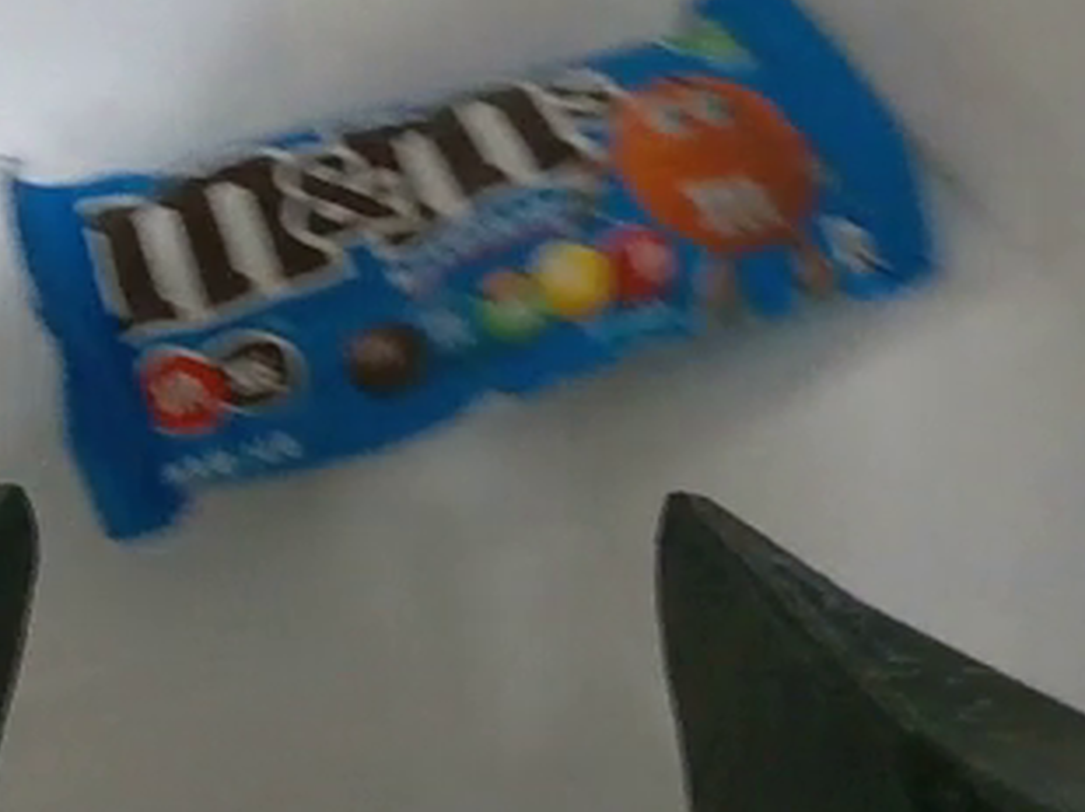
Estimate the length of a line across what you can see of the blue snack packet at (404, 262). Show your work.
Physical size ≈ 14.4 cm
Edges: (58, 354), (904, 131)
Size in the image = √((904 - 58)² + (354 - 131)²) = 875 px
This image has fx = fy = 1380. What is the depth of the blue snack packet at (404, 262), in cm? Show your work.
Depth = focal length · physical size / size in the image = 1380 · 14.4 / 875 = 22.7 cm
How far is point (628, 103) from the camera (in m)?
0.230
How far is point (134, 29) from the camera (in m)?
0.239
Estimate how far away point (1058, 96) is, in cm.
23.7
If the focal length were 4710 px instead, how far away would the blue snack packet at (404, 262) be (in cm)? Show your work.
Depth = focal length · physical size / size in the image = 4710 · 14.4 / 875 = 77.5 cm
